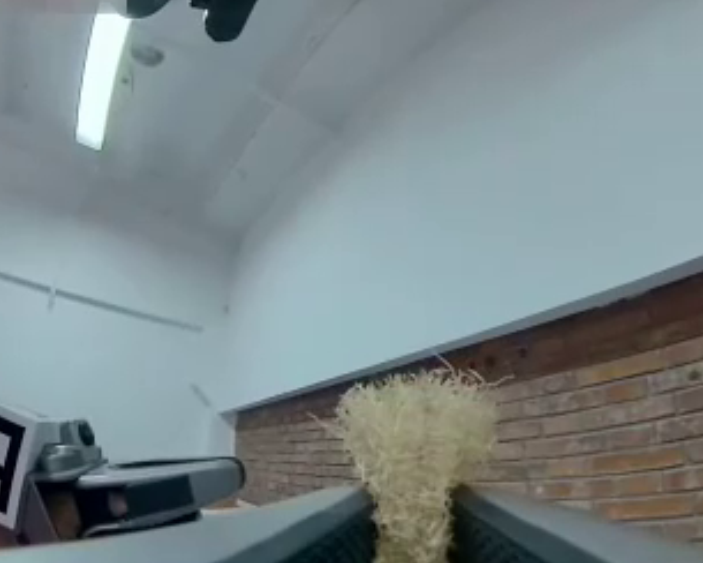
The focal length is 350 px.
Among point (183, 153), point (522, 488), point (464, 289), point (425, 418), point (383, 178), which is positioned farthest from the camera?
point (183, 153)

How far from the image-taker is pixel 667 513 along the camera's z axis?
19.66 inches

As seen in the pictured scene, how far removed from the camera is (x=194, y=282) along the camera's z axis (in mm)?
3212

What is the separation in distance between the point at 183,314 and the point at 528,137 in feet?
9.83

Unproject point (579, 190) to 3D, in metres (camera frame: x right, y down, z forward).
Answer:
(0.640, -0.276, 0.852)

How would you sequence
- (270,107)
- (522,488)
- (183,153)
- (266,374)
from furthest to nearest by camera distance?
(183,153) → (270,107) → (266,374) → (522,488)

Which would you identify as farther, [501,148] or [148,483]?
[501,148]

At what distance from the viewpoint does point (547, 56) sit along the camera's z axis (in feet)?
3.62

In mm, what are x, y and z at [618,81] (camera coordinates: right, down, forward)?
(808, -660, 829)

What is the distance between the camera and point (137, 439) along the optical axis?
2428 millimetres

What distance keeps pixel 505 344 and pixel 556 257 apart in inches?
13.38

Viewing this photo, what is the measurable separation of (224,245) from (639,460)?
11.875 feet

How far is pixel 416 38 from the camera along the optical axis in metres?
1.84

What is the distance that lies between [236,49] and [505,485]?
2702 mm

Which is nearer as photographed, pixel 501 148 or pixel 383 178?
pixel 501 148

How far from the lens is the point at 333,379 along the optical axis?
1571 millimetres

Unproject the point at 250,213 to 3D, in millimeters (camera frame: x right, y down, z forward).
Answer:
(-962, -644, 3298)

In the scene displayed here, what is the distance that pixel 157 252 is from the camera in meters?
3.12

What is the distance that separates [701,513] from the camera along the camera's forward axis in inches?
17.14

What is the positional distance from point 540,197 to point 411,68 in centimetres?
143.9

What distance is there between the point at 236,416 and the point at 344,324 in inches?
71.25

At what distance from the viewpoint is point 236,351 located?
274.6cm

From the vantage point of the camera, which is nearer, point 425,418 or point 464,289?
point 425,418
